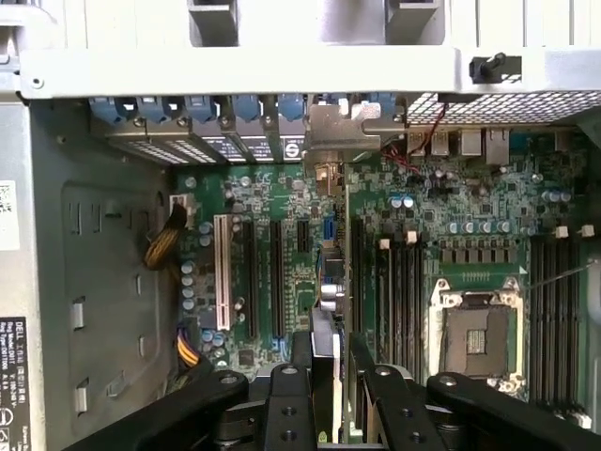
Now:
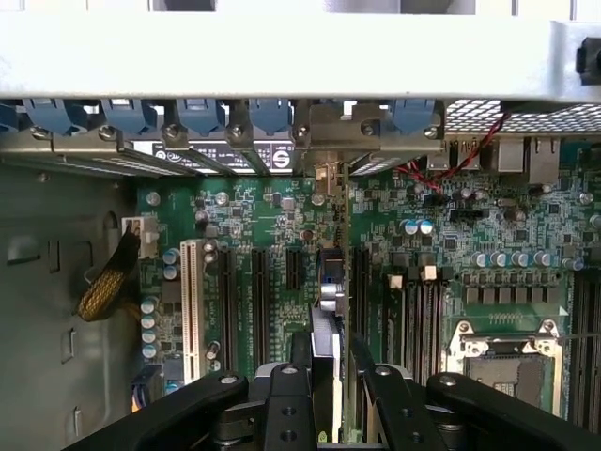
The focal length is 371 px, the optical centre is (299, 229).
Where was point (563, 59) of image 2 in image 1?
[462, 69]
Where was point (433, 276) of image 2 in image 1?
[414, 239]
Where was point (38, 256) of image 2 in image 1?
[120, 215]
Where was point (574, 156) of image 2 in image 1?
[524, 143]
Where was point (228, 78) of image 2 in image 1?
[272, 82]
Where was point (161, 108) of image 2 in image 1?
[218, 105]
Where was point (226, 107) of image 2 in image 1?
[261, 103]
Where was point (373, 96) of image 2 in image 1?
[353, 91]
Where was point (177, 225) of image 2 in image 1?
[210, 204]
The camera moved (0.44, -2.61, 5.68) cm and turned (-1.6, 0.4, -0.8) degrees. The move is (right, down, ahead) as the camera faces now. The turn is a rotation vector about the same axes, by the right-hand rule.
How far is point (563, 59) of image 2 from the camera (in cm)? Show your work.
Same point in image 1: (462, 69)
Lens distortion: small
Corrected for the turn = (462, 69) rotated by (1.6, -0.4, 0.8) degrees = (463, 59)
Shift in x = 463 - 563 = -100 px
Pixels from centre = 463 - 299 = 164 px
Depth = (focal length * move right - pixels from centre * move ahead) / shift = (371 * 0.44 - 164 * 5.68) / (-100) = (163.24 - 931.52) / (-100) = -768.28 / (-100) = 7.7 cm
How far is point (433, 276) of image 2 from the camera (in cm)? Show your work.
Same point in image 1: (414, 239)
Lens distortion: small
Corrected for the turn = (414, 239) rotated by (1.6, -0.4, 0.8) degrees = (411, 230)
Shift in y = 230 - 276 = -46 px
Pixels from centre = 230 - 229 = 1 px
Depth = (focal length * move down - pixels from centre * move ahead) / shift = (371 * (-2.61) - 1 * 5.68) / (-46) = (-968.31 - 5.68) / (-46) = -973.99 / (-46) = 21.2 cm
